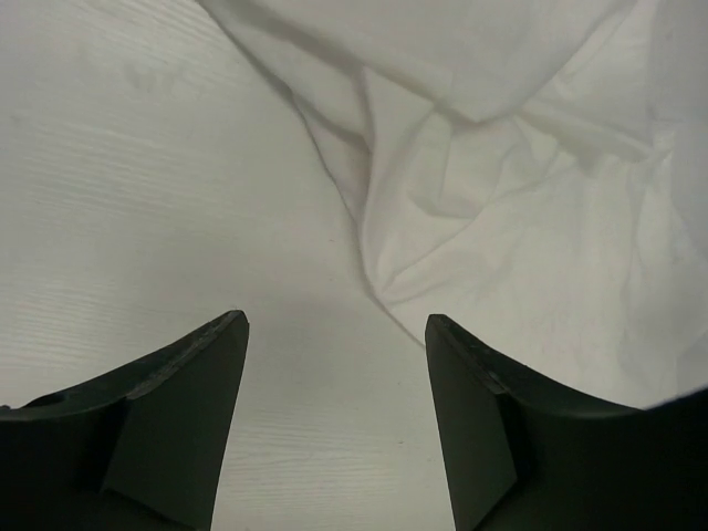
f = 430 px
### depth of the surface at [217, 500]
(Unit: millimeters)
303 millimeters

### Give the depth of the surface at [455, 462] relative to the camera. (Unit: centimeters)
10.9 centimeters

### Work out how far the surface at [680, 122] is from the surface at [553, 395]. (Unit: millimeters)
389 millimeters

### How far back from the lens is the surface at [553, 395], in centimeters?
7.7 centimeters

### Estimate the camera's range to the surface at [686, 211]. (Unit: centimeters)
37.8 centimeters

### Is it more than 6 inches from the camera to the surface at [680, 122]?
yes

